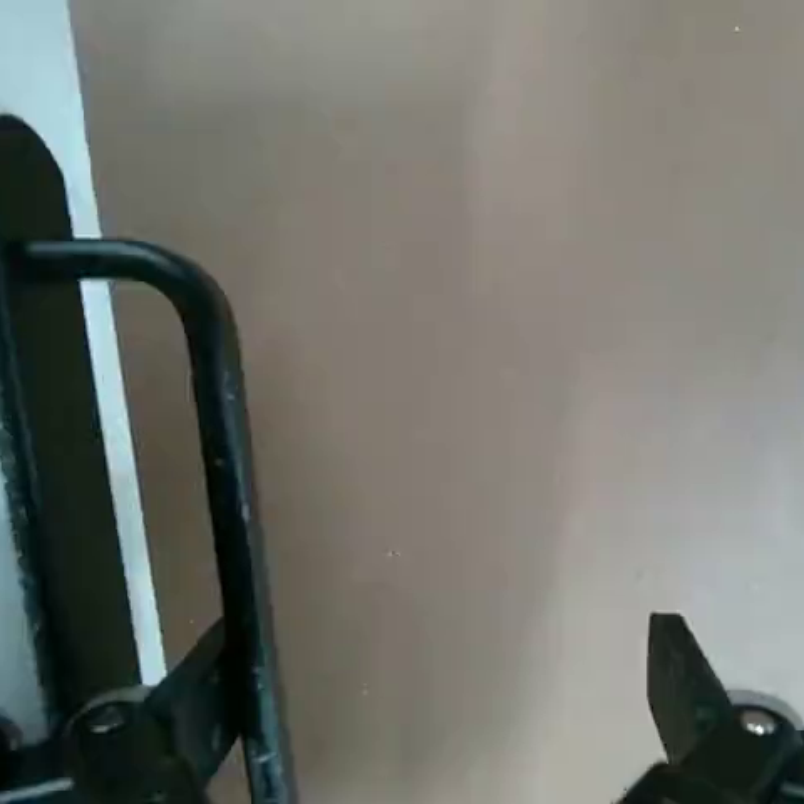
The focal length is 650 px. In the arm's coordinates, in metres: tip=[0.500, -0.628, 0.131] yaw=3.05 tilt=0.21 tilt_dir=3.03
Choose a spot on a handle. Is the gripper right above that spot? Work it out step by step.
Handle: at (216, 486)
Going straight down, the gripper lands at: (418, 490)
Gap right in the image: about -0.047 m
Gap up in the image: about 0.043 m
Image right, in the arm's axes = (cos(yaw), sin(yaw)) = (cos(3.05), sin(3.05)) = (-0.996, 0.091)
Image up, in the arm's axes = (-sin(yaw), cos(yaw)) = (-0.091, -0.996)
Move = gap right * image right + gap up * image up = -0.047 * (-0.996, 0.091) + 0.043 * (-0.091, -0.996) = (0.043, -0.047) m
New position = tip + move = (0.500, -0.628) + (0.043, -0.047) = (0.543, -0.675) m
Length of the move = sqrt(0.043^2 + (-0.047)^2) = 0.064 m
Lined up (within 0.02 m)? 0.064 >= 0.02, so no
